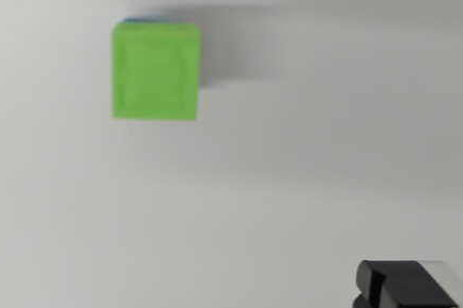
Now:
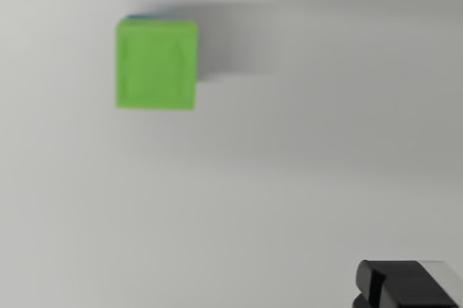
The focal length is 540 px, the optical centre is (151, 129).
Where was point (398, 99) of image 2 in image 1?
[410, 106]
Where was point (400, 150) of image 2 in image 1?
[412, 159]
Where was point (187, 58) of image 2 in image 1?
[189, 64]
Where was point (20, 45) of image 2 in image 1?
[12, 52]
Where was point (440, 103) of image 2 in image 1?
[454, 109]
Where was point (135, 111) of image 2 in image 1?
[133, 120]
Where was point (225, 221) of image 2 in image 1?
[228, 235]
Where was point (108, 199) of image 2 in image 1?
[106, 213]
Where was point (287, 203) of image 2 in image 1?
[294, 216]
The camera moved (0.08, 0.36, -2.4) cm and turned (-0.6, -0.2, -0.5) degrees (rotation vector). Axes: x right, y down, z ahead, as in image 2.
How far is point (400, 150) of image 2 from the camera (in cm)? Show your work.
Match in image 1: (412, 159)
Lens distortion: small
Without the rotation = (412, 159) rotated by (0.6, 0.2, 0.5) degrees = (414, 156)
Shift in x = 414 − 400 = 14 px
Pixels from centre = 414 − 151 = 263 px
Depth = (focal length × move right − pixels from centre × move ahead) / shift = (540 × 0.08 − 263 × (-2.4)) / 14 = (43.2 − (-631.2)) / 14 = 674.4 / 14 = 48.2 cm
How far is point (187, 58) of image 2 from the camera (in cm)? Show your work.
Match in image 1: (189, 64)
Lens distortion: small
Without the rotation = (189, 64) rotated by (0.6, 0.2, 0.5) degrees = (192, 59)
Shift in x = 192 − 187 = 5 px, too small to triangulate
Estimated depth ≈ 35.6 cm
